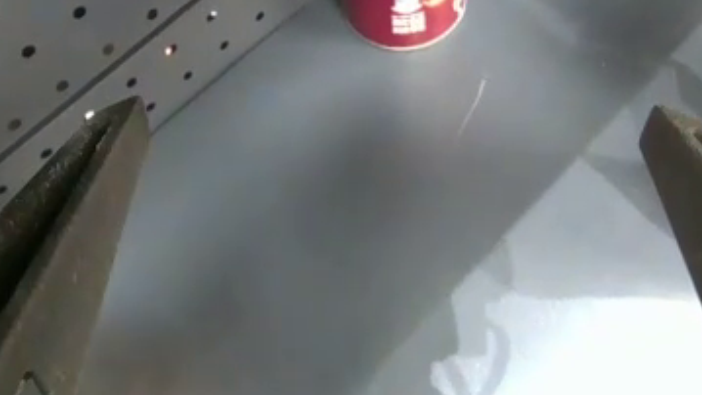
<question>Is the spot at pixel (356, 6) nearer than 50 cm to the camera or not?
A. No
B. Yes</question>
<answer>B</answer>
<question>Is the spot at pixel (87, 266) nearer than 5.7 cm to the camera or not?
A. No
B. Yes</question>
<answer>A</answer>
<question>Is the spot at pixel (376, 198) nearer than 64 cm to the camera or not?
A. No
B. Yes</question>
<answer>B</answer>
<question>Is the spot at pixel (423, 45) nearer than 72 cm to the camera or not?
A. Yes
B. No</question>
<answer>A</answer>
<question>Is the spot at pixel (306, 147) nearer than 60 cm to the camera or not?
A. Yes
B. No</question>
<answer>A</answer>
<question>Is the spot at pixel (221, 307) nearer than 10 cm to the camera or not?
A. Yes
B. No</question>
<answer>B</answer>
